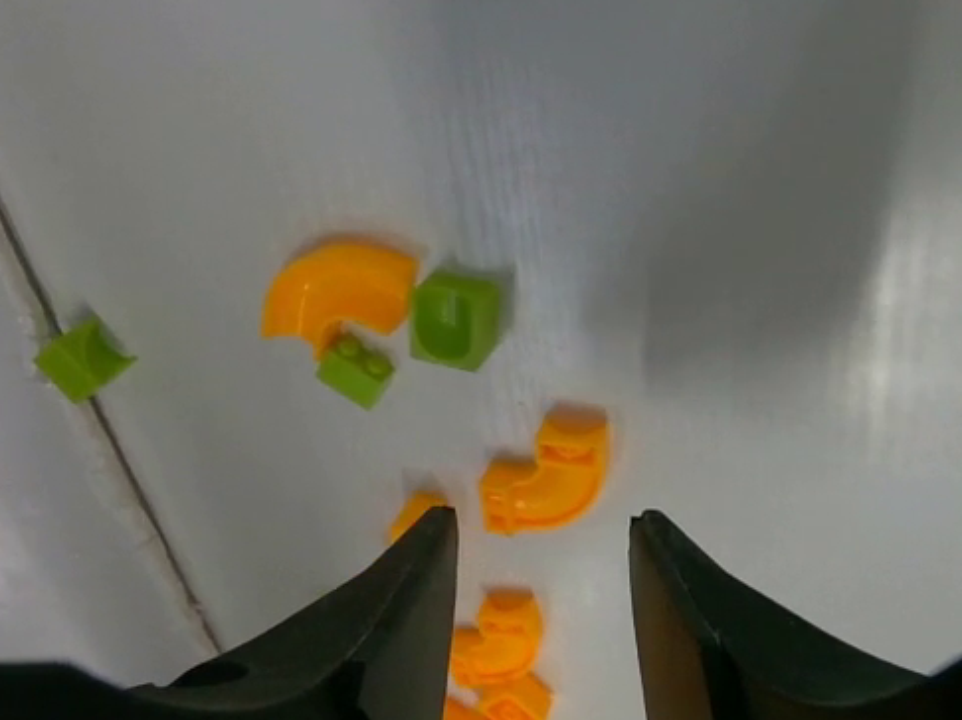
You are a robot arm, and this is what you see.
If this photo were flipped left-to-right, would the green lego @ [78, 360] be to the right or left of the orange curved brick @ [351, 279]?
Right.

If this photo were rotated 90 degrees counterclockwise, would the green lego @ [78, 360] end up below or above the smaller green brick @ [355, 370]?
Below.

